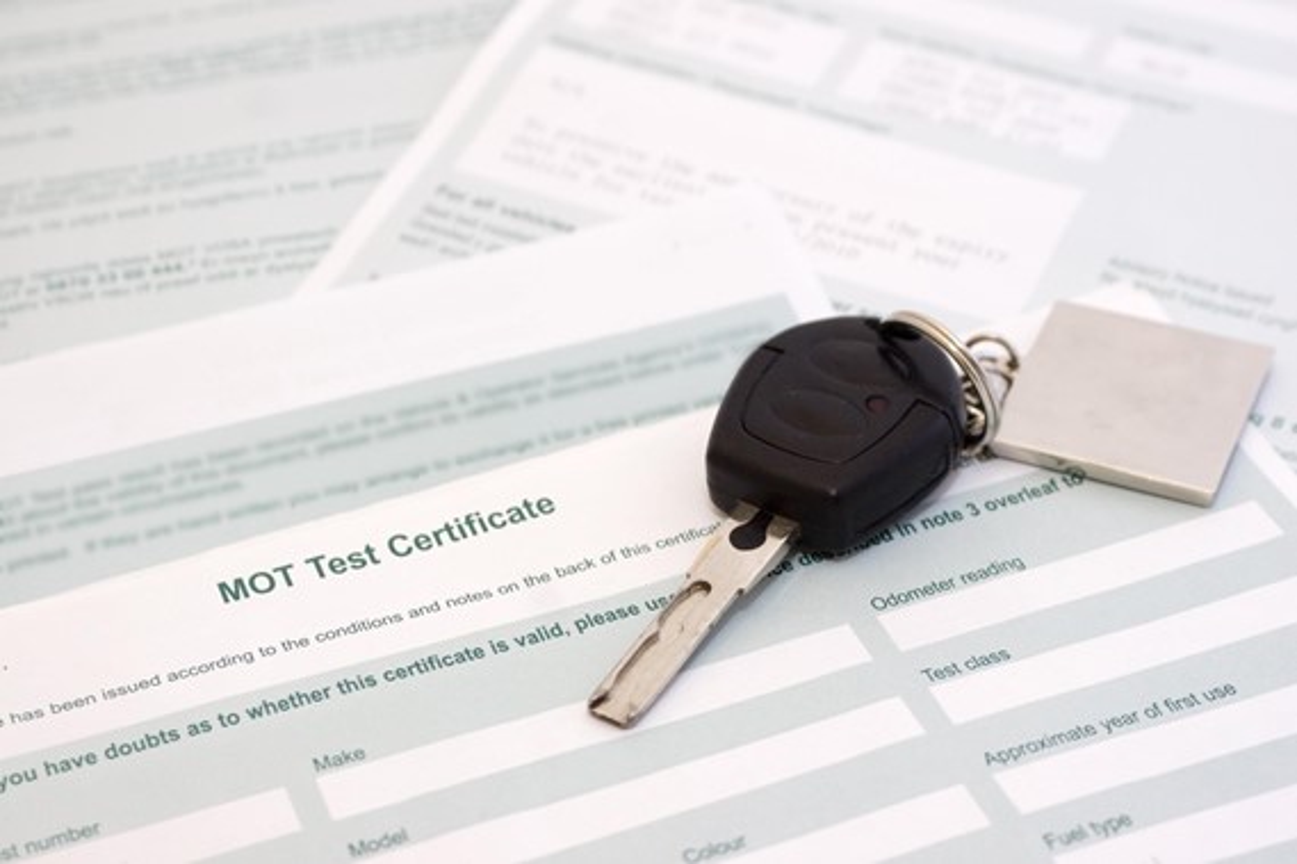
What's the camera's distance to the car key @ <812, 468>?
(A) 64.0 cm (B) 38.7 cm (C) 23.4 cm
B
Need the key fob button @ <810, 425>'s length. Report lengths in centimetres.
1.7 cm
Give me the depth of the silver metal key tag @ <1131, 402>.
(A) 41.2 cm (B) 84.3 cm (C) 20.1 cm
A
